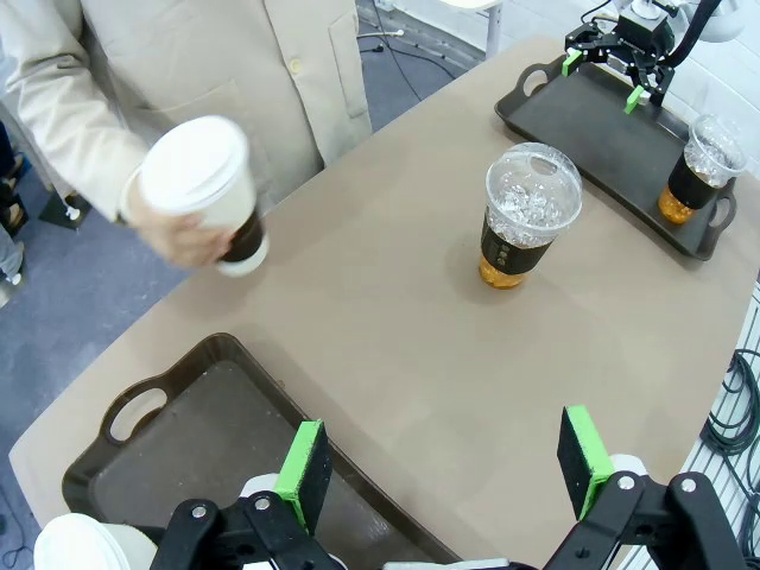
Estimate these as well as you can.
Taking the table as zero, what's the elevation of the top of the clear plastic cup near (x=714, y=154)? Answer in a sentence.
It reaches 15.1 centimetres.
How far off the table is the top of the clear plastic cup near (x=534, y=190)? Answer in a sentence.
It reaches 16.5 centimetres.
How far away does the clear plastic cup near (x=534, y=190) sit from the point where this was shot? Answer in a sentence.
I'd say 35.2 centimetres.
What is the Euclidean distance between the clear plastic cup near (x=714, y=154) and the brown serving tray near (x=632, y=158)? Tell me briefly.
Around 16.3 centimetres, point to point.
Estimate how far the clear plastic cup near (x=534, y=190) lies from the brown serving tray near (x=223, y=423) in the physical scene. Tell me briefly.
Roughly 38.2 centimetres.
